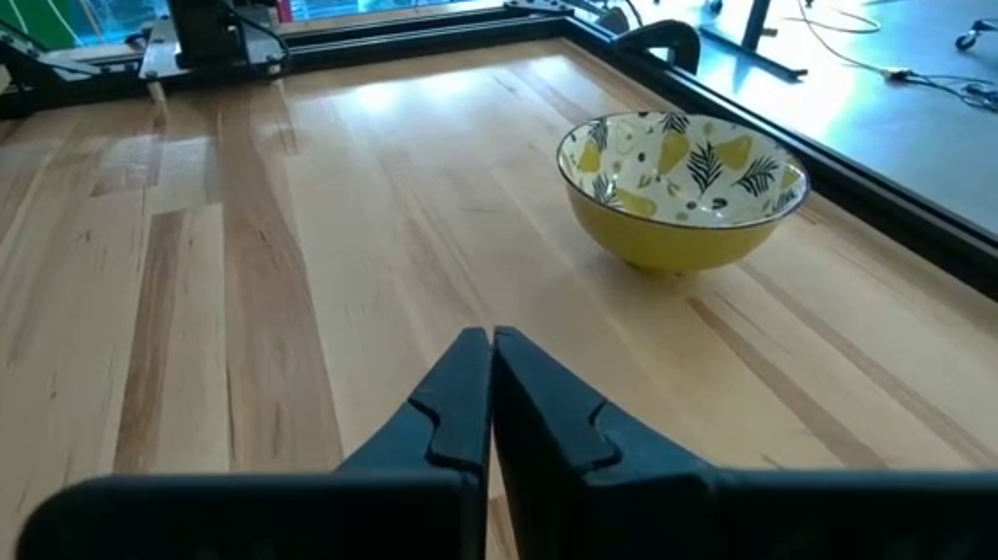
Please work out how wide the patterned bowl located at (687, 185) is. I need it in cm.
Something like 11.0 cm.
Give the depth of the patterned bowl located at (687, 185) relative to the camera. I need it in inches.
It's 13.3 in away.
